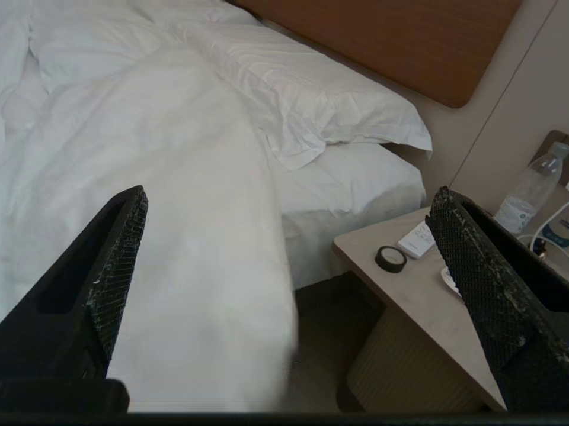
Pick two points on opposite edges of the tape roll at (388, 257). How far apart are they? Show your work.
True size ~ 5.9 cm
Endpoints: (377, 252), (404, 266)
Apparent size = sqrt((404 - 377)**2 + (266 - 252)**2) = 30 px
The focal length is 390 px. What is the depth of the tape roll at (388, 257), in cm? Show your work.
Depth = focal length * true size / apparent size = 390 * 5.9 / 30 = 76.7 cm
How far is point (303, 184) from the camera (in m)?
0.796
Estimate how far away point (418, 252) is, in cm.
78.9
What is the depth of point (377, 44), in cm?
109.4
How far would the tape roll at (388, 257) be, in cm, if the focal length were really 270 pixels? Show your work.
Depth = focal length * true size / apparent size = 270 * 5.9 / 30 = 53.1 cm
